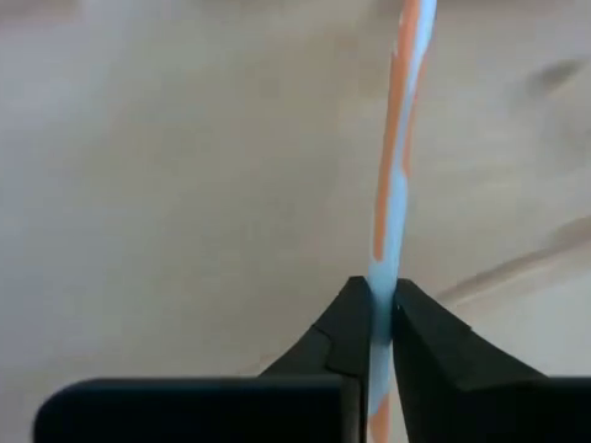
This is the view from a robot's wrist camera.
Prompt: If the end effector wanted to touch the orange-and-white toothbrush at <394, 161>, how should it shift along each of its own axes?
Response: right 0.010 metres, then up 0.026 metres, then forward 0.057 metres

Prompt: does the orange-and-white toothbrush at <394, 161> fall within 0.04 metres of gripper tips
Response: no

